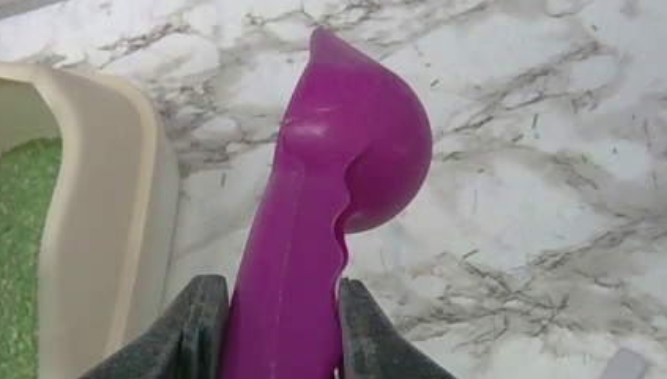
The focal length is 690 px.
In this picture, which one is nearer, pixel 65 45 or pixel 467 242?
pixel 467 242

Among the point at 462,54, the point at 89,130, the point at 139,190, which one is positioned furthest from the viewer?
the point at 462,54

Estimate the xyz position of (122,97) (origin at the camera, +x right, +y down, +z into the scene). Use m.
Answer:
(-0.164, -0.071, 0.526)

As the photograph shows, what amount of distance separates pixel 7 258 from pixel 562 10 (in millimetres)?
530

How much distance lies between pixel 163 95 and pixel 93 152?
0.592 ft

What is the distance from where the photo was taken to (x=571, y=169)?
511 millimetres

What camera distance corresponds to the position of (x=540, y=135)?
0.526 m

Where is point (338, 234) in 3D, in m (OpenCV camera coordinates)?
(0.001, 0.011, 0.162)

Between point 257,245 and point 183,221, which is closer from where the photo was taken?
point 257,245

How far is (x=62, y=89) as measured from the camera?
0.470m

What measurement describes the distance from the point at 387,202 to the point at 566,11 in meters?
0.409

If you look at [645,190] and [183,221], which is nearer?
[645,190]

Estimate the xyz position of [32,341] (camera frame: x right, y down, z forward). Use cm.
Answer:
(-26.2, 13.2, 58.0)

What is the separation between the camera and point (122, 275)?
1.607 ft

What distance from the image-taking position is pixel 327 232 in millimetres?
157

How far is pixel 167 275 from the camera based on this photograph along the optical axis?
1.903 ft

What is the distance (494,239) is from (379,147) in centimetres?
32.9

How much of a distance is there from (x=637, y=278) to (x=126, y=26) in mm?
520

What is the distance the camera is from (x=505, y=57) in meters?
0.554

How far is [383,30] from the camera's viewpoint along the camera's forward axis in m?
0.595

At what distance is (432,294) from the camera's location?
51.1 cm

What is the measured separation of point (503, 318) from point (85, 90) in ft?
1.123

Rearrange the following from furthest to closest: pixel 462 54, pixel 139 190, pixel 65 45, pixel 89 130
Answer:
pixel 65 45 > pixel 462 54 > pixel 139 190 > pixel 89 130
